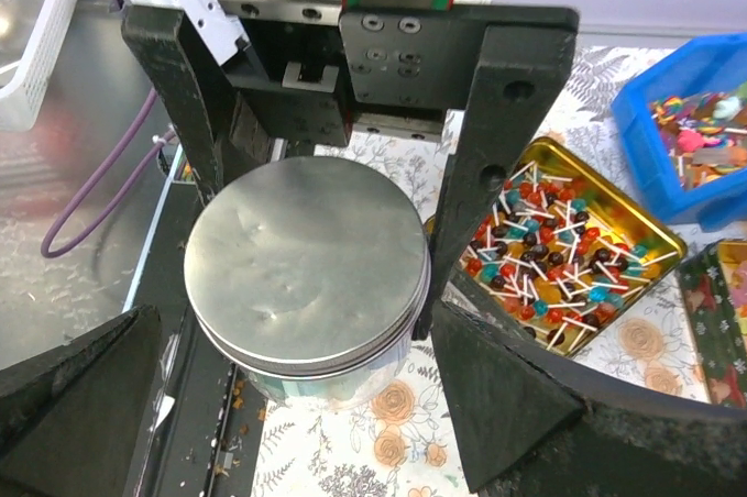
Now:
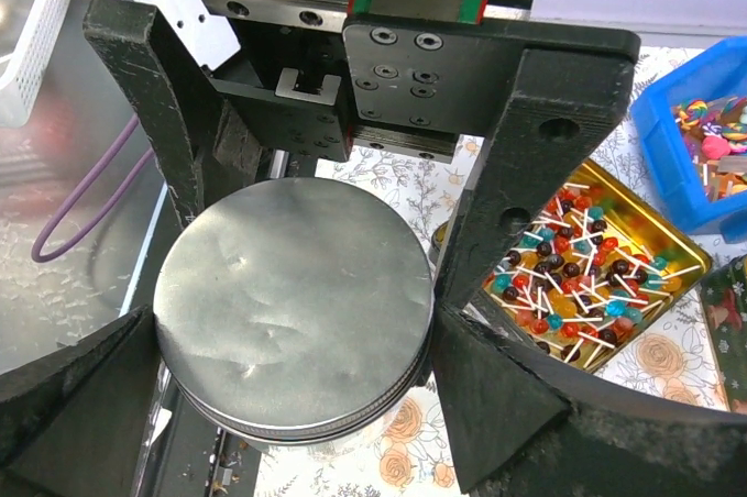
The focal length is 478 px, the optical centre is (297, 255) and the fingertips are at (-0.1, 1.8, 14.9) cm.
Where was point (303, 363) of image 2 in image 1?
[316, 308]
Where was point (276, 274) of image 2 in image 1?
[290, 237]
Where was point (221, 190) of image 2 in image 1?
[237, 171]
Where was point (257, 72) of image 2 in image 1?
[265, 67]
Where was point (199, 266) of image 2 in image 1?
[222, 234]
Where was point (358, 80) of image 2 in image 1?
[353, 65]
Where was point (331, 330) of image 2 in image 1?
[340, 280]
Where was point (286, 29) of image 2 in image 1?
[290, 27]
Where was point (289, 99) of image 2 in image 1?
[294, 89]
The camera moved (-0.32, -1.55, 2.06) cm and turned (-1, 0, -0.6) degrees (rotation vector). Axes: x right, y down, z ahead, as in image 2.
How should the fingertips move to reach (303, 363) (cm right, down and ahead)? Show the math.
Match in image 1: (316, 308)
Lens distortion: small
Corrected for the turn = (316, 308) rotated by (1, 0, 0.6) degrees = (315, 300)
Shift in y = 300 − 363 = -63 px
Pixels from centre = 300 − 255 = 45 px
Depth = (focal length × move down − pixels from centre × move ahead) ÷ shift = (478 × (-1.55) − 45 × 2.06) ÷ (-63) = (-740.9 − 92.7) ÷ (-63) = -833.6 ÷ (-63) = 13.2 cm
Right of the camera = (x − centre x) × depth ÷ focal length = (303 − 297) × 13.2 ÷ 478 = 0.2 cm
Down from the camera = (y − centre y) × depth ÷ focal length = (363 − 255) × 13.2 ÷ 478 = 3.0 cm
From the fingertips = (right, down, depth) − fingertips = (0.2, 3.0, 13.2) − (-0.1, 1.8, 14.9) = (0.3, 1.2, -1.7) cm
Between the fingers? yes
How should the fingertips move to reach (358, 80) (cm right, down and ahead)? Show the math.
Match in image 1: (353, 65)
Lens distortion: small
Corrected for the turn = (353, 65) rotated by (1, 0, 0.6) degrees = (355, 56)
Shift in y = 56 − 80 = -24 px
Pixels from centre = 56 − 255 = -199 px
Depth = (focal length × move down − pixels from centre × move ahead) ÷ shift = (478 × (-1.55) − (-199) × 2.06) ÷ (-24) = (-740.9 − (-409.94)) ÷ (-24) = -330.96 ÷ (-24) = 13.8 cm
Right of the camera = (x − centre x) × depth ÷ focal length = (358 − 297) × 13.8 ÷ 478 = 1.8 cm
Down from the camera = (y − centre y) × depth ÷ focal length = (80 − 255) × 13.8 ÷ 478 = -5.1 cm
From the fingertips = (right, down, depth) − fingertips = (1.8, -5.1, 13.8) − (-0.1, 1.8, 14.9) = (1.9, -6.9, -1.1) cm
Between the fingers? no
